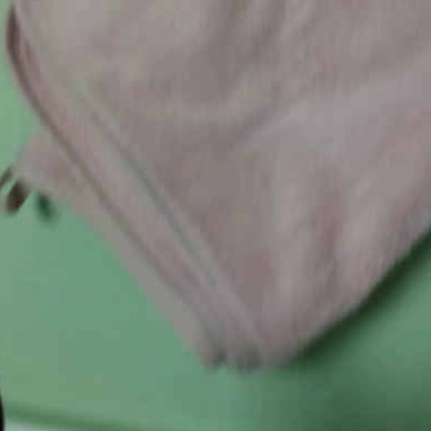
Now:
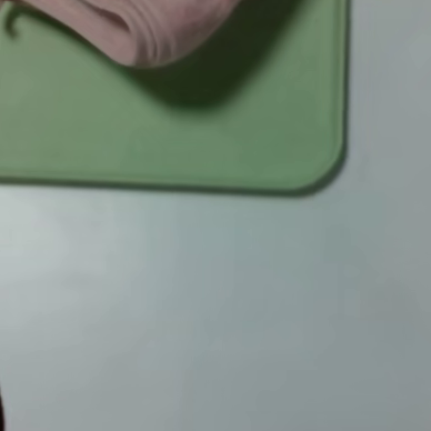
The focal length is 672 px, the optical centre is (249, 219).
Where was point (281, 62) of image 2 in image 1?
[416, 308]
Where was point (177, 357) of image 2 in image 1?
out of view
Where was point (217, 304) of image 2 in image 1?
out of view
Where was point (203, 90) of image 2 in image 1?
hidden
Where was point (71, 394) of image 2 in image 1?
out of view
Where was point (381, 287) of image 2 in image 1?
out of view
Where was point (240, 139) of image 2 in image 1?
[342, 413]
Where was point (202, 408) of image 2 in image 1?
out of view
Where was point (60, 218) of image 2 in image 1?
out of view
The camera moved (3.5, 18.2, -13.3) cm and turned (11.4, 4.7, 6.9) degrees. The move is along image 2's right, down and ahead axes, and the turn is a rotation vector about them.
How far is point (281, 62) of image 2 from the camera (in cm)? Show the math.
In image 1: (416, 308)
Lens distortion: small
Without the rotation = (416, 308) rotated by (-11.4, -4.7, -6.9) degrees = (382, 428)
Shift in y = 428 - 62 = 366 px
Pixels from centre = 428 - 219 = 209 px
Depth = (focal length * move down - pixels from centre * move ahead) / shift = (672 * 18.2 - 209 * (-13.3)) / 366 = (12230.4 - (-2779.7)) / 366 = 15010.1 / 366 = 41.0 cm
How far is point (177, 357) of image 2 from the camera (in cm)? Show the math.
In image 1: out of view, so can't triangulate
Depth by eye ~ 38.3 cm
